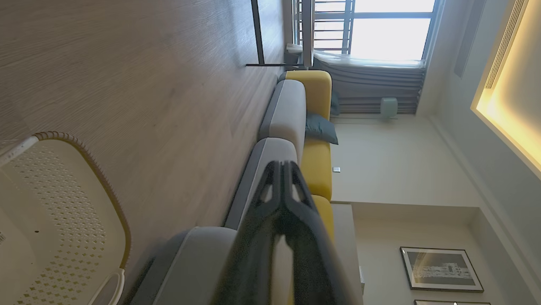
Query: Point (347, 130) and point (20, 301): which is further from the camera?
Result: point (347, 130)
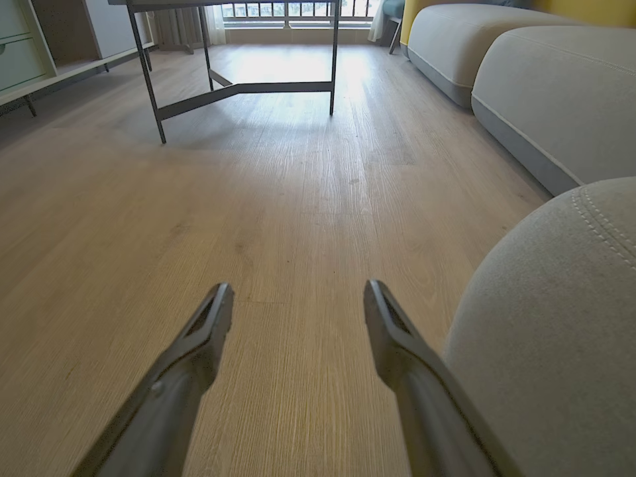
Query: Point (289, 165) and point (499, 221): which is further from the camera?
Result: point (289, 165)
